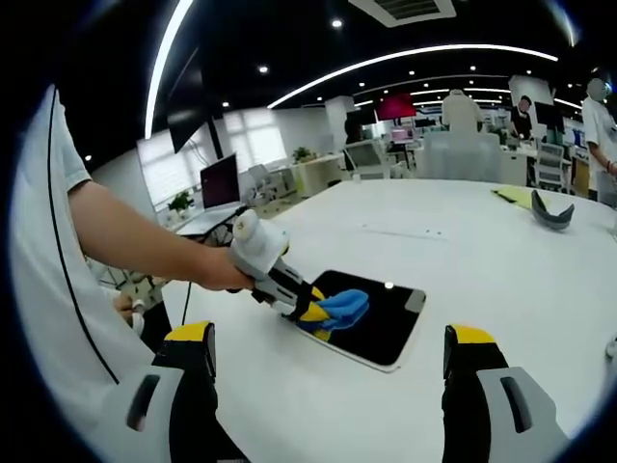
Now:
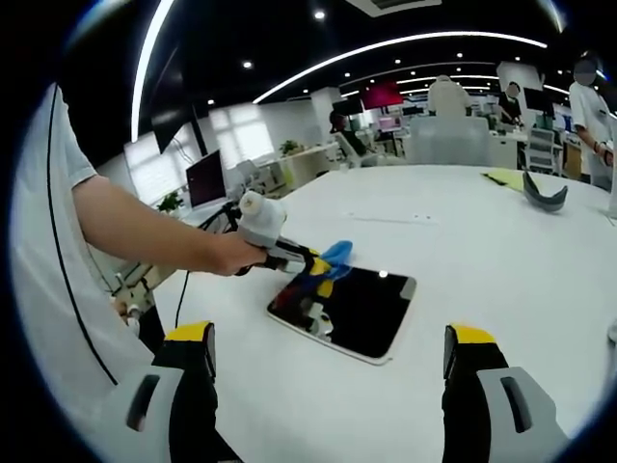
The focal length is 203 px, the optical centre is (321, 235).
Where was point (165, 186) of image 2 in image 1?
[177, 185]
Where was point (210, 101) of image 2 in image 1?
[225, 104]
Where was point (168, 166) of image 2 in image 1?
[180, 165]
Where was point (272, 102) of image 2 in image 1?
[286, 108]
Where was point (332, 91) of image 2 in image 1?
[346, 100]
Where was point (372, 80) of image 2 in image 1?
[386, 91]
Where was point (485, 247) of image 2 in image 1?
[491, 263]
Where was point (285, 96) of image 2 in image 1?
[300, 103]
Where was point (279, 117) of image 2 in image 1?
[293, 123]
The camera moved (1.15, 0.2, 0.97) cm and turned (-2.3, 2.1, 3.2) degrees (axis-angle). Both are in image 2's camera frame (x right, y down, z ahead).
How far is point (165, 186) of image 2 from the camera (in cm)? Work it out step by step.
In image 1: (177, 185)
Lens distortion: too large to triangulate
Depth ≈ 312.6 cm
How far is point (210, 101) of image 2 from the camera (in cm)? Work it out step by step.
In image 1: (225, 104)
Lens distortion: too large to triangulate
Depth ≈ 332.9 cm
